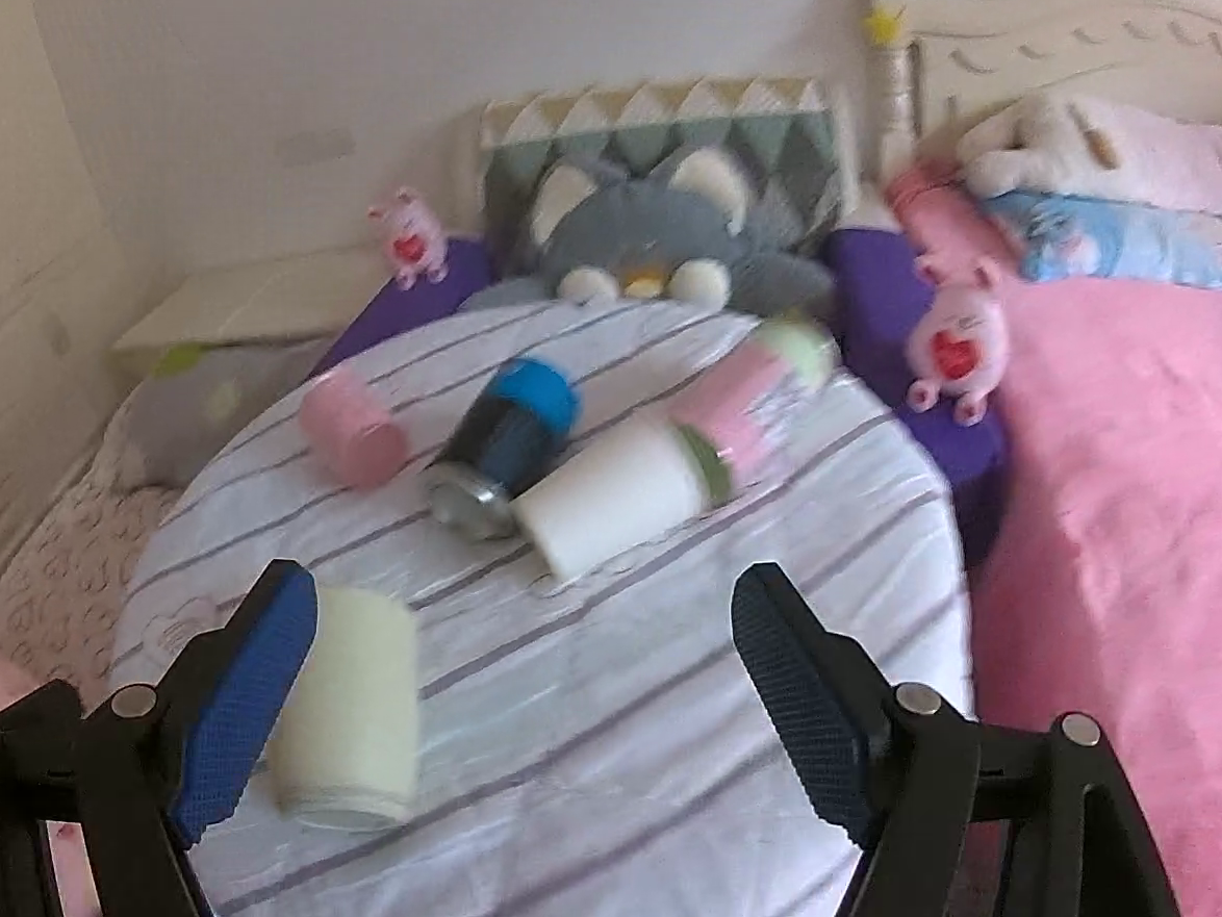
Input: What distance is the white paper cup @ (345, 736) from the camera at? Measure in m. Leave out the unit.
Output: 0.245
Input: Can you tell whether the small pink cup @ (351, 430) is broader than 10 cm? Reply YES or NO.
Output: NO
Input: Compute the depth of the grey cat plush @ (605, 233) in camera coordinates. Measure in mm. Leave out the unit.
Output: 1018
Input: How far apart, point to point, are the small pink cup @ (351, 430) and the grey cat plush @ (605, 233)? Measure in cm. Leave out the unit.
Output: 70.2
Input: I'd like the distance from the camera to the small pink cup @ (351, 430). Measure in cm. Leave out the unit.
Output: 43.4
